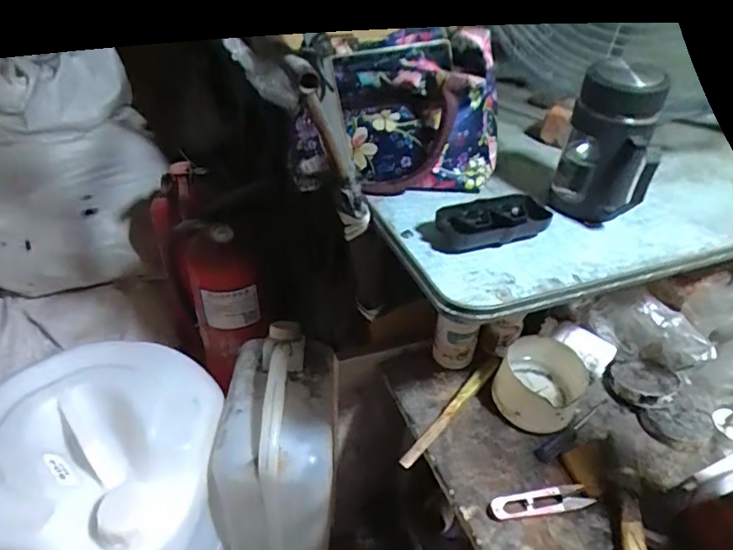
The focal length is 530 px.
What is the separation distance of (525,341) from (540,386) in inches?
2.20

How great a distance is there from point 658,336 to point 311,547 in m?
0.54

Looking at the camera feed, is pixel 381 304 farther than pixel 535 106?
No

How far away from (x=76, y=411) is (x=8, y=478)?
10.2cm

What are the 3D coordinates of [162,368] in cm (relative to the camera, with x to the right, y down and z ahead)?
(-26.4, 12.1, 68.2)

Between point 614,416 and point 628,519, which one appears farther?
point 614,416

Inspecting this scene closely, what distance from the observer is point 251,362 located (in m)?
0.75

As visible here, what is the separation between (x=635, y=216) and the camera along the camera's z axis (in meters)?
0.57

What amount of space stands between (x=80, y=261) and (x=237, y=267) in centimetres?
35.1

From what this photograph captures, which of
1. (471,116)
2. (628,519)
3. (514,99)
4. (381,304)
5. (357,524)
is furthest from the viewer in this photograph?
(514,99)

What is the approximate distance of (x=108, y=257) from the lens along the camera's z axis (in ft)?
3.10

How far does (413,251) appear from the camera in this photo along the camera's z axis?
1.624ft

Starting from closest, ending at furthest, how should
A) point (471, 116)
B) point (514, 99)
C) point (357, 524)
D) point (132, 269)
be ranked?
point (471, 116) < point (357, 524) < point (514, 99) < point (132, 269)

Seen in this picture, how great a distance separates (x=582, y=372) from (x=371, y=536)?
40.3cm

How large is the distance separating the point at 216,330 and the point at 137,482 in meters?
0.31

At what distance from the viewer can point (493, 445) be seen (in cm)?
55.6

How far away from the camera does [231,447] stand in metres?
0.65

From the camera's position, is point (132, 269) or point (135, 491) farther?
point (132, 269)

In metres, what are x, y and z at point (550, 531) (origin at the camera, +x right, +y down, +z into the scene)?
(0.170, 0.237, 0.486)

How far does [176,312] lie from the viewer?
1.01 meters

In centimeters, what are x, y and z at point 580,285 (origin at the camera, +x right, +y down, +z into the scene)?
(19.4, 1.0, 47.7)

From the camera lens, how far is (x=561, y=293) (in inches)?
18.45

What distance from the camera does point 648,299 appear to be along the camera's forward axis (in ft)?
2.00
